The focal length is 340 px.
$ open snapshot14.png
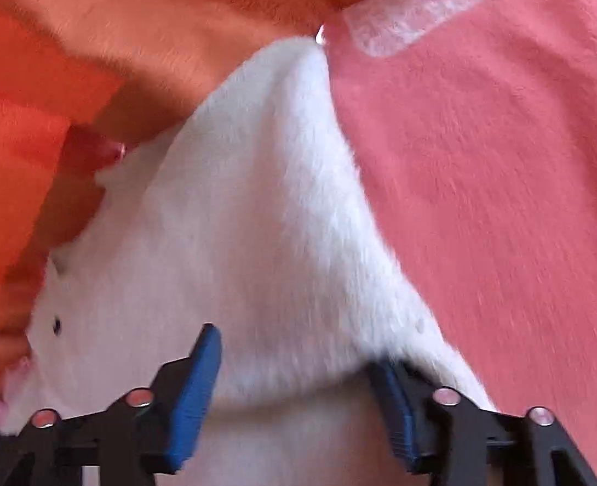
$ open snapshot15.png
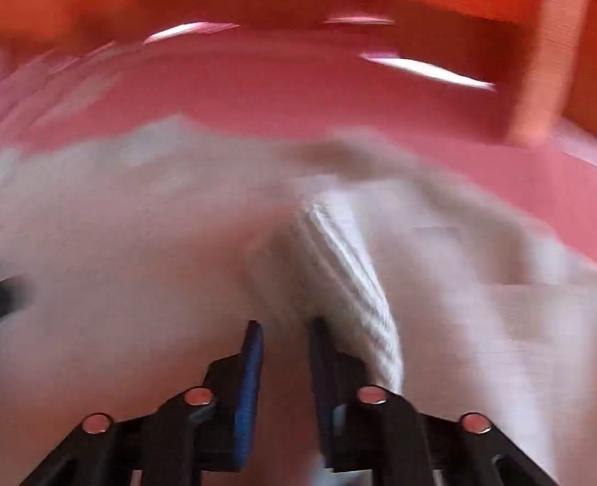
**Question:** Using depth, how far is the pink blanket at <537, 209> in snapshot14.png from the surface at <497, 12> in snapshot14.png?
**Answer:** Just about 5.1 inches.

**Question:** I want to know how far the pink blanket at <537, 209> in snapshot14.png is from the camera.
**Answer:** Estimated at 4.4 inches.

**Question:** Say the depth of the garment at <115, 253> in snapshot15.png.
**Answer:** Roughly 6.4 inches from the viewpoint.

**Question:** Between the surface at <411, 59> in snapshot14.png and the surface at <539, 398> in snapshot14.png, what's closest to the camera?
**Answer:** the surface at <539, 398> in snapshot14.png

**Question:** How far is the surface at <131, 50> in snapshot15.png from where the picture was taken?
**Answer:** I'd say 13.6 inches.

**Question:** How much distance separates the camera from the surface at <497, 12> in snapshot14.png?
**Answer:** It's roughly 5.6 inches from the lens.

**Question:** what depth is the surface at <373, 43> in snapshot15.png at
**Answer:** Maybe 12.1 inches.

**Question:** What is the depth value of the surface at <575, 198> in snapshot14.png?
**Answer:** Depth: 4.0 inches.

